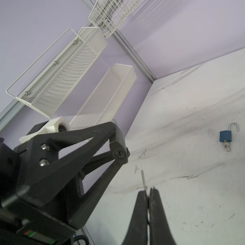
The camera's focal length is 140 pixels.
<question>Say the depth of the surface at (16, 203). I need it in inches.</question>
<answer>4.0 in</answer>
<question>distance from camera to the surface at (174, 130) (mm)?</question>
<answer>446 mm</answer>
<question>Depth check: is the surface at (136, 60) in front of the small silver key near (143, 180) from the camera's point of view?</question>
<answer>No</answer>
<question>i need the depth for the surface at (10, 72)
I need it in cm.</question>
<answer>51.3 cm</answer>
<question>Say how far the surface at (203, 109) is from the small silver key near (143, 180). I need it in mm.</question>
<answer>279 mm</answer>
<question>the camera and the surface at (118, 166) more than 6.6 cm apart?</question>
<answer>Yes</answer>
